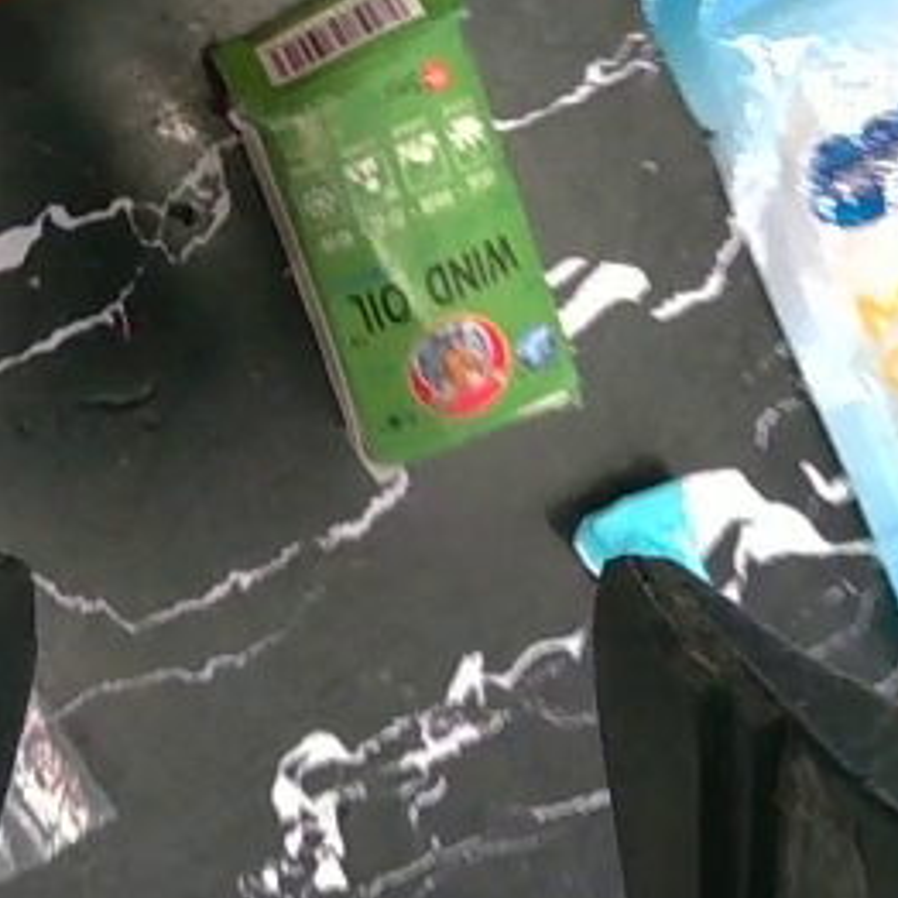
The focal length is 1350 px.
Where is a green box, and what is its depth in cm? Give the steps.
Position in the image: (399, 258)
Opposite edges: (286, 254), (509, 166)
Size in pixels = √((509 − 286)² + (254 − 166)²) = 240 px
True size ≈ 3.3 cm
Distance from the camera = focal length × true size ÷ size in pixels = 1350 × 3.3 ÷ 240 = 18.6 cm
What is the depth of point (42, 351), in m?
0.200
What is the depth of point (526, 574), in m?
0.229
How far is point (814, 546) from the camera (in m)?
0.240
